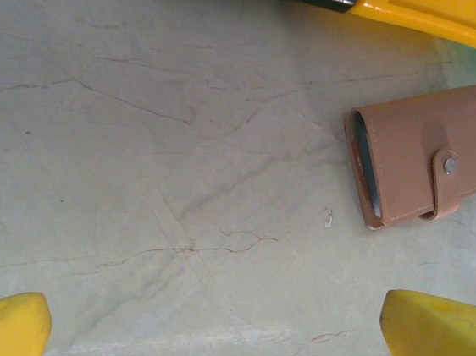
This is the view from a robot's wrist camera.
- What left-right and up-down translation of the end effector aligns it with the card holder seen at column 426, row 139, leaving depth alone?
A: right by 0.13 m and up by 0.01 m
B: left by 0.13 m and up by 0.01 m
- A
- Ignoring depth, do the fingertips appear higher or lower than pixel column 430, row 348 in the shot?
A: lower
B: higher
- B
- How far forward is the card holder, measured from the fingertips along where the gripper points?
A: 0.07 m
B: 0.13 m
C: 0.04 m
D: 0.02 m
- B
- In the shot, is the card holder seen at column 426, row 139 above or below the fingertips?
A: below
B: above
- B
